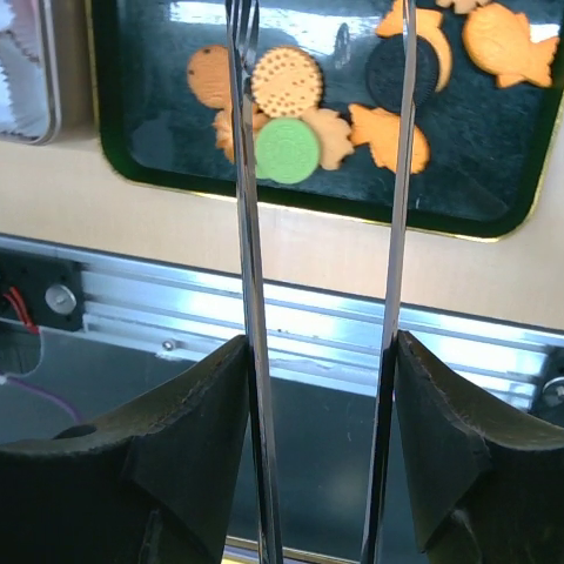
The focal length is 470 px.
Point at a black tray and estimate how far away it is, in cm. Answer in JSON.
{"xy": [487, 134], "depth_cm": 30.3}
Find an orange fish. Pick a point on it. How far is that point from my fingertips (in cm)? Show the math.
Where the fingertips would meet: pixel (323, 345), depth ≈ 14.9 cm
Orange fish: pixel (497, 41), depth ≈ 26.8 cm
Forward = object depth - fingertip depth = 26.8 - 14.9 = 11.9 cm
Right of the fingertips ≈ 9.7 cm
Down from the fingertips ≈ -16.1 cm
Distance = sqrt(forward^2 + right^2 + down^2) = sqrt(11.9^2 + 9.7^2 + (-16.1)^2) = 22.2 cm
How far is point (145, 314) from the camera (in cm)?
40.8
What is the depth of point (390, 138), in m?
0.299
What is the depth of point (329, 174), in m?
0.330
